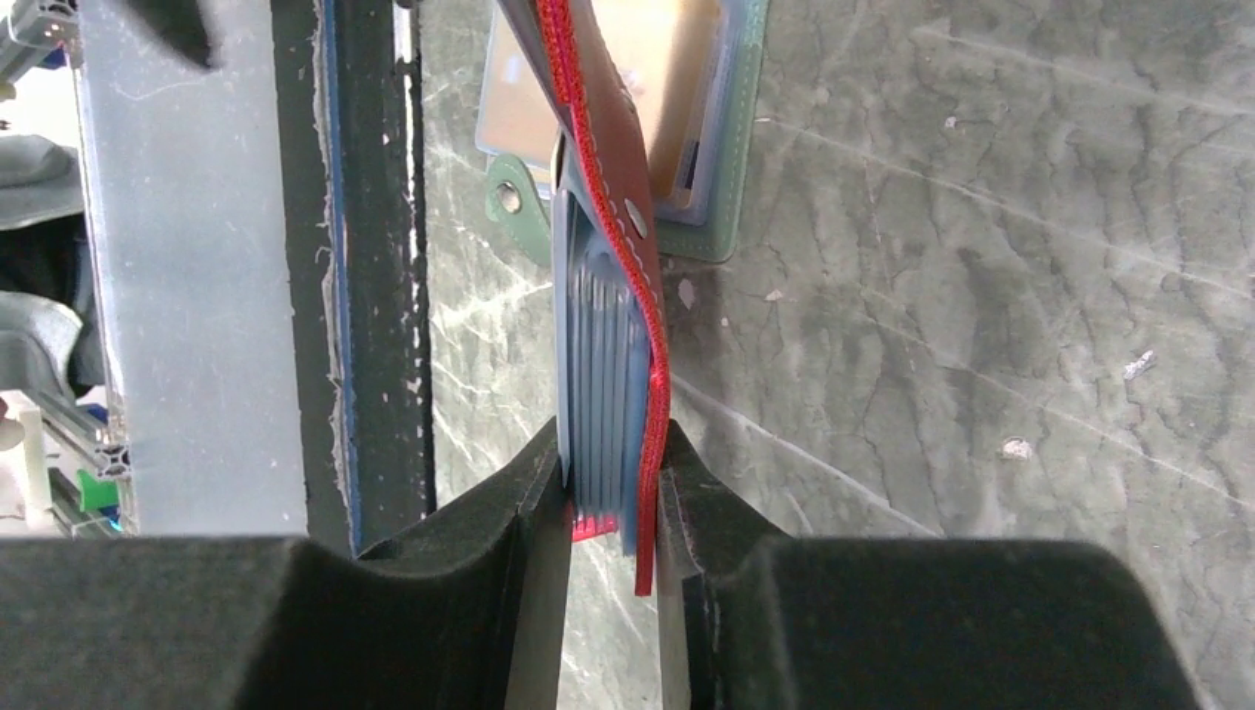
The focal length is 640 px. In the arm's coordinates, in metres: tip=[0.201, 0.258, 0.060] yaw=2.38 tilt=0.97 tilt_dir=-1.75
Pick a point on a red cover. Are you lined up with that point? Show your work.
Red cover: pixel (589, 89)
Spot straight below the gripper: (727, 400)
Error right in the picture ≈ 0.031 m (measured parallel to the ground, though from here the point appears left of the landing spot)
Error up in the picture ≈ 0.063 m
Picture right, in the arm's axes = (cos(yaw), sin(yaw)) = (cos(2.38), sin(2.38)) = (-0.724, 0.690)
Picture up, in the arm's axes = (-sin(yaw), cos(yaw)) = (-0.690, -0.724)
Move = error right × picture right + error up × picture up = 0.031 × (-0.724, 0.690) + 0.063 × (-0.690, -0.724) = (-0.066, -0.024) m
Target = tip + move = (0.201, 0.258) + (-0.066, -0.024) = (0.135, 0.234) m
Length of the move = √((-0.066)² + (-0.024)²) = 0.070 m
Lined up (within 0.02 m)? 0.070 ≥ 0.02, so no
